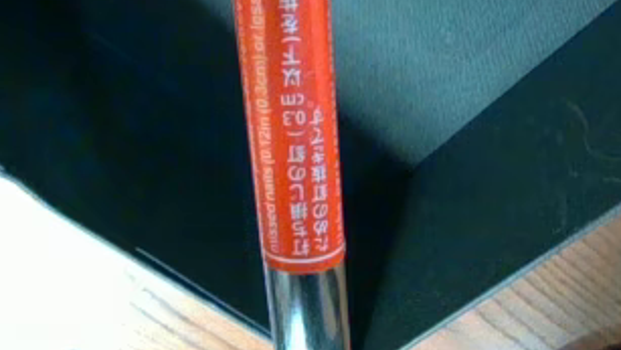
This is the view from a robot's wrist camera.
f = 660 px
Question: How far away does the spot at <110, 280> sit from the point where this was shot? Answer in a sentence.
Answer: The spot at <110, 280> sits 289 mm from the camera.

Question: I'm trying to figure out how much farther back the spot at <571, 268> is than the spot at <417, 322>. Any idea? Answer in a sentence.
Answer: Relative to the spot at <417, 322>, the spot at <571, 268> is further back by 79 mm.

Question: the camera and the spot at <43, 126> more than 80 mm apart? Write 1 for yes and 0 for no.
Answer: 1

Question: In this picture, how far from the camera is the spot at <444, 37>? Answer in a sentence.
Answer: The distance from the camera to the spot at <444, 37> is 216 mm.

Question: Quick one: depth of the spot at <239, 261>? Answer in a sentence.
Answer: From where the picture was taken, the spot at <239, 261> is about 219 mm away.

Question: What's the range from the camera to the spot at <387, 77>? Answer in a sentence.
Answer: The spot at <387, 77> sits 225 mm from the camera.

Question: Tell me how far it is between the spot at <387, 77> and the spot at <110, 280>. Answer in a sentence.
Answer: A straight line from the spot at <387, 77> to the spot at <110, 280> would be 154 mm long.

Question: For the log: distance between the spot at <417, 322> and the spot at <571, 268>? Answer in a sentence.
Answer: Between the spot at <417, 322> and the spot at <571, 268>, the distance is 110 mm.

